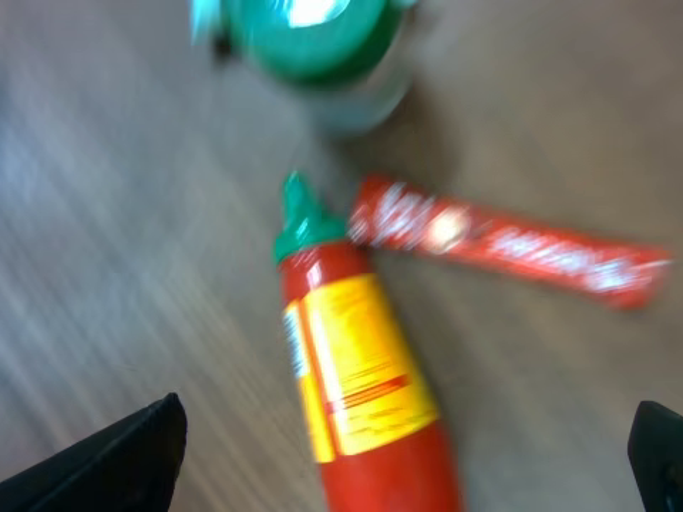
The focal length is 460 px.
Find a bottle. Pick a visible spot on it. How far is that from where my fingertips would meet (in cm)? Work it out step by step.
Where the fingertips would meet: at (407, 423), depth ≈ 9.5 cm
Bottle: at (376, 431), depth ≈ 18.2 cm
Forward = object depth − fingertip depth = 18.2 − 9.5 = 8.7 cm
Right of the fingertips ≈ -1.2 cm
Down from the fingertips ≈ 3.5 cm
Total distance = √(forward² + right² + down²) = √(8.7² + (-1.2)² + 3.5²) = 9.5 cm
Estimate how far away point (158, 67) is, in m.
0.257
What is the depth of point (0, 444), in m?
0.267
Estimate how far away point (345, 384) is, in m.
0.186
